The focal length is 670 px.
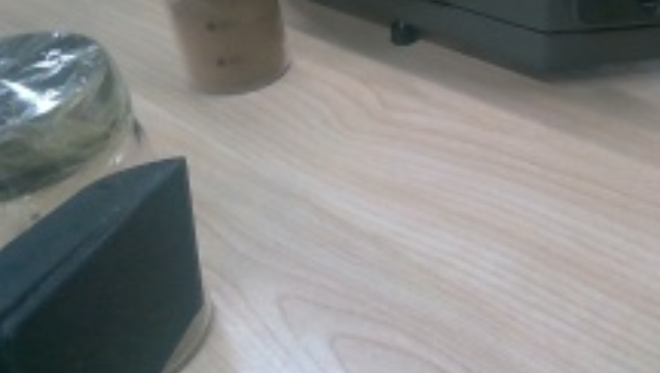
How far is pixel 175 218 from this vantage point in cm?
9.2

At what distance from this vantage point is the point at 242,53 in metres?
0.411

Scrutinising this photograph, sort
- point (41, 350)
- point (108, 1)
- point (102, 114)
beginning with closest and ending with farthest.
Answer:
point (41, 350)
point (102, 114)
point (108, 1)

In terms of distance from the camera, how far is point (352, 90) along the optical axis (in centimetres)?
41.2

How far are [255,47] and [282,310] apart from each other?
0.189m

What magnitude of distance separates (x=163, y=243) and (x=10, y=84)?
0.470 feet

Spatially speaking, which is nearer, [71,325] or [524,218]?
[71,325]

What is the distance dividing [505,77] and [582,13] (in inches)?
2.61

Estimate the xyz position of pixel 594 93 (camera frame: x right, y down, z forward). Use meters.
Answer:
(0.154, -0.054, 0.367)

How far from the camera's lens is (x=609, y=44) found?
0.356m

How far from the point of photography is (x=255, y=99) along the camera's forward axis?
16.55 inches

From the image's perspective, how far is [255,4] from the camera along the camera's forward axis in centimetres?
39.8

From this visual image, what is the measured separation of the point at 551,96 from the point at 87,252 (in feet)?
1.117

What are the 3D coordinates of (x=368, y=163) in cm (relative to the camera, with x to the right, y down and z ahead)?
(2.1, -1.2, 35.0)

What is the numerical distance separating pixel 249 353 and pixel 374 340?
4.8 centimetres

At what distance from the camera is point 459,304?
26.7cm

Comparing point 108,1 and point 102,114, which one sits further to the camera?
point 108,1

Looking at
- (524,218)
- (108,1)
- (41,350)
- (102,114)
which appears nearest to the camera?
(41,350)

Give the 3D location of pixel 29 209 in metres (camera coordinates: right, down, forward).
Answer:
(-0.084, 0.006, 0.209)

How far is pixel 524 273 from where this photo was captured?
27.3 centimetres

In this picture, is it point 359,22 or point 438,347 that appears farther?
point 359,22

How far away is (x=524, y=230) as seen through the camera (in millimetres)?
292

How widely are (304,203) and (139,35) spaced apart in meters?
0.253
